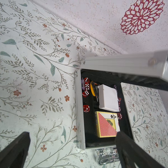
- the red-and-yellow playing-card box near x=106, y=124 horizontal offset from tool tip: Right 9.1 cm.
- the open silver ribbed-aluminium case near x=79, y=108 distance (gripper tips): 17.0 cm.
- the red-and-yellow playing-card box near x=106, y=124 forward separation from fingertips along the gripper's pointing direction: 13.2 cm.
